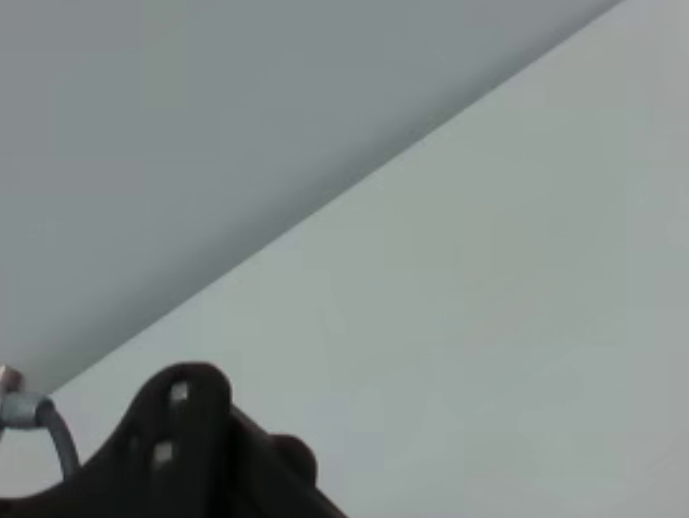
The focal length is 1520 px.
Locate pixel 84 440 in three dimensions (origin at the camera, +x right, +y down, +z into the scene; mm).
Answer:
(-109, 76, 641)

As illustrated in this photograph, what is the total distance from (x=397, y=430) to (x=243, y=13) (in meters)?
0.210

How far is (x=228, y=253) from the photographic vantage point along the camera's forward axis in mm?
718

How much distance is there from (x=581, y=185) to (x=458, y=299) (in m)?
0.073

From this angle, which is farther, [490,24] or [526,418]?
[490,24]

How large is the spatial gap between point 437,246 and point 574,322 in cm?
8.9

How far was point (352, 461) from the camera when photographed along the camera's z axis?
1.842 feet

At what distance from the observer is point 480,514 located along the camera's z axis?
1.689 ft

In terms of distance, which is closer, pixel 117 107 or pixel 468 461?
pixel 468 461

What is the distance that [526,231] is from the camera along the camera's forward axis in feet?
2.029

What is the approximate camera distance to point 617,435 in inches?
20.29

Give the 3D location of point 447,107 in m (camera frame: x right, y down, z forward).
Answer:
(0.050, -0.073, 0.730)

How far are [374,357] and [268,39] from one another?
164 mm

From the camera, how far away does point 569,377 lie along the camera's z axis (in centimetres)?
54.5

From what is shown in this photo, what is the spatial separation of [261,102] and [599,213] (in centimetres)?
17.0

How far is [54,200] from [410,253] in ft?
0.525

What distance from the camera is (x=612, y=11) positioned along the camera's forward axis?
723 millimetres

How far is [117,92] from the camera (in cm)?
66.0

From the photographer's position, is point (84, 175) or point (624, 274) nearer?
point (624, 274)

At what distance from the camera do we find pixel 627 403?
52.4 centimetres

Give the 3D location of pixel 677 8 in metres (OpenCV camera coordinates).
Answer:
(0.151, -0.113, 0.695)
